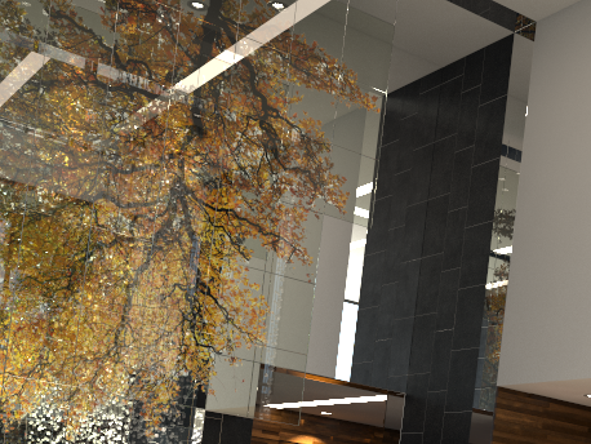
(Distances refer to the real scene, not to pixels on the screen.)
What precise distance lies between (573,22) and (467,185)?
165 centimetres

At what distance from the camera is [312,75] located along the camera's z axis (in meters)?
9.36

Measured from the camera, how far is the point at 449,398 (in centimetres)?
974

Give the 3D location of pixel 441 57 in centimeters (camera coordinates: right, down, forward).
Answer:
(138, -150, 1102)

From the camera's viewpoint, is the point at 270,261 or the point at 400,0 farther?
the point at 400,0

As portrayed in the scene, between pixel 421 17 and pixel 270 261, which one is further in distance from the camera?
pixel 421 17

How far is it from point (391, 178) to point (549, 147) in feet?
5.77

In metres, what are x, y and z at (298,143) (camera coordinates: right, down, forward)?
(0.04, -0.58, 9.19)

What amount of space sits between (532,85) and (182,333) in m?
3.74

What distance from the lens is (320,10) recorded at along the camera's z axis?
9504mm

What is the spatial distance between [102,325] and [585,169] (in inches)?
153

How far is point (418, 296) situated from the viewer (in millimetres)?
10589

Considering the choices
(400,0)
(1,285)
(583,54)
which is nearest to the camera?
(1,285)

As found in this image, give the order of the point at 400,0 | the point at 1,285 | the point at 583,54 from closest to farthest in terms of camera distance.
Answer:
the point at 1,285, the point at 583,54, the point at 400,0

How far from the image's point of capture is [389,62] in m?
9.75

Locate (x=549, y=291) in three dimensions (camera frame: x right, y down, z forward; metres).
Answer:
(2.02, 0.52, 8.93)

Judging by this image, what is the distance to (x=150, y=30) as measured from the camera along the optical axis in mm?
8752

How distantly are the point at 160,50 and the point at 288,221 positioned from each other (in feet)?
4.91

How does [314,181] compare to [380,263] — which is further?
[380,263]

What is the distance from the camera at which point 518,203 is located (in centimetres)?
960

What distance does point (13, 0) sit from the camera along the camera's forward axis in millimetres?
8311

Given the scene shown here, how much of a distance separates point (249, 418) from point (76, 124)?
2.79 meters

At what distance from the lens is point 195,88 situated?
8845mm
